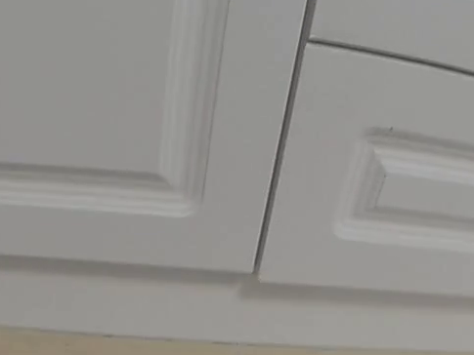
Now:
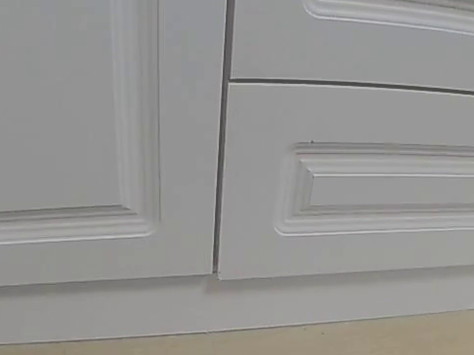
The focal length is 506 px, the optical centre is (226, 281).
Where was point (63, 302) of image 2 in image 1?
[74, 285]
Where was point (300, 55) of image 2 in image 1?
[391, 24]
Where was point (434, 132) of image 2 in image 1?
out of view
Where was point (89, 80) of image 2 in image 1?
[145, 17]
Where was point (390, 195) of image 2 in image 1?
[465, 207]
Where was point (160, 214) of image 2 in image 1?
[203, 191]
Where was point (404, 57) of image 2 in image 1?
out of view
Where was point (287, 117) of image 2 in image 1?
[367, 96]
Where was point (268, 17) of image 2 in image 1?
out of view
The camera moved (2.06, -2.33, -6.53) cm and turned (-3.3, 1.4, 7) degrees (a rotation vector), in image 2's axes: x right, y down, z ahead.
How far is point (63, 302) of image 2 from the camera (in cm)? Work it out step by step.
Same point in image 1: (74, 285)
Lens distortion: too large to triangulate
Depth by eye ≈ 45.4 cm
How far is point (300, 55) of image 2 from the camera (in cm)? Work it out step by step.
Same point in image 1: (391, 24)
Lens distortion: too large to triangulate
Depth by eye ≈ 33.8 cm
